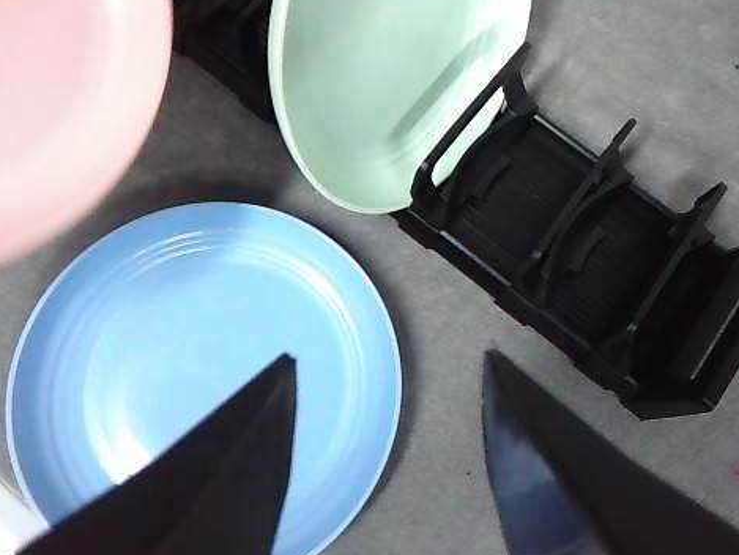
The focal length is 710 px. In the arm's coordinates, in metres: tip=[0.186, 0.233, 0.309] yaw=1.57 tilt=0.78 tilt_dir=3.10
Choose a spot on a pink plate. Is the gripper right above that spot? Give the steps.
Pink plate: at (22, 3)
Going straight down, the gripper lands at: (359, 466)
Offset right in the image ≈ -0.144 m
Offset up in the image ≈ 0.167 m
Image right, in the arm's axes = (cos(yaw), sin(yaw)) = (cos(1.57), sin(1.57)) = (0.001, 1.000)
Image up, in the arm's axes = (-sin(yaw), cos(yaw)) = (-1.000, 0.001)
Move = offset right × image right + offset up × image up = -0.144 × (0.001, 1.000) + 0.167 × (-1.000, 0.001) = (-0.167, -0.144) m
Goal = tip + move = (0.186, 0.233) + (-0.167, -0.144) = (0.019, 0.089) m
Distance to move = √((-0.167)² + (-0.144)²) = 0.221 m
Lined up (within 0.02 m)? 0.221 ≥ 0.02, so no
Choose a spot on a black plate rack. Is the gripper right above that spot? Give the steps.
Black plate rack: at (624, 279)
Going straight down, the gripper lands at: (359, 466)
Offset right in the image ≈ 0.159 m
Offset up in the image ≈ 0.111 m
Image right, in the arm's axes = (cos(yaw), sin(yaw)) = (cos(1.57), sin(1.57)) = (0.001, 1.000)
Image up, in the arm's axes = (-sin(yaw), cos(yaw)) = (-1.000, 0.001)
Move = offset right × image right + offset up × image up = 0.159 × (0.001, 1.000) + 0.111 × (-1.000, 0.001) = (-0.111, 0.159) m
Goal = tip + move = (0.186, 0.233) + (-0.111, 0.159) = (0.075, 0.392) m
Distance to move = √((-0.111)² + 0.159²) = 0.194 m
Lined up (within 0.02 m)? 0.194 ≥ 0.02, so no
